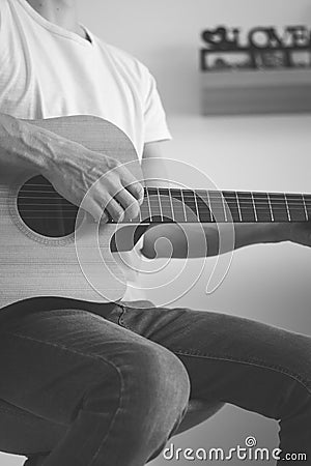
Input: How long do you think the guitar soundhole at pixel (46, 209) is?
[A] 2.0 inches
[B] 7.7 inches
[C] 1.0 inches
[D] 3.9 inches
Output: D
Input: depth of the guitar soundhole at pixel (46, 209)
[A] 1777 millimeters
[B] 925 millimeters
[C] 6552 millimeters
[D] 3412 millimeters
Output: A
